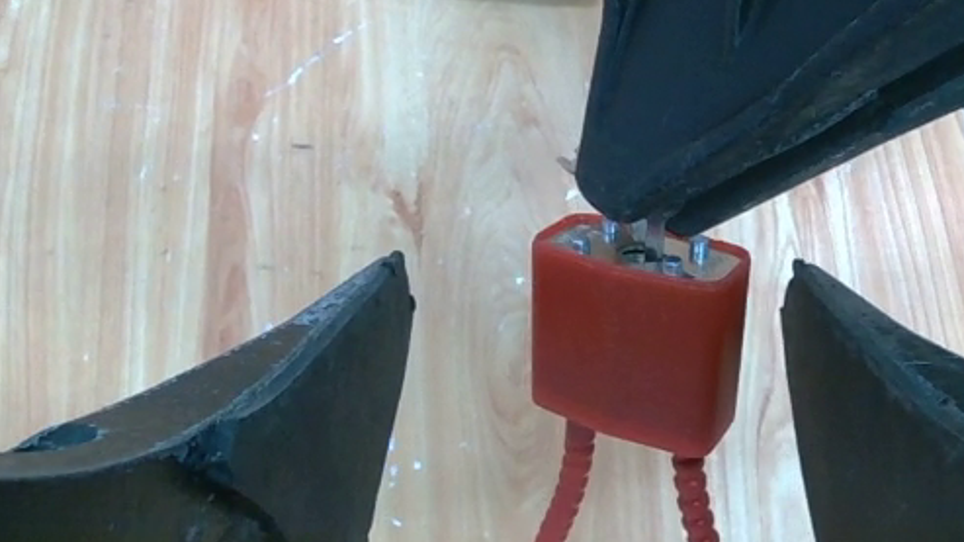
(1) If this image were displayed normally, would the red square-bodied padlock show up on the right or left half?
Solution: right
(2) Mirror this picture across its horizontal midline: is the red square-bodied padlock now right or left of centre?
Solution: right
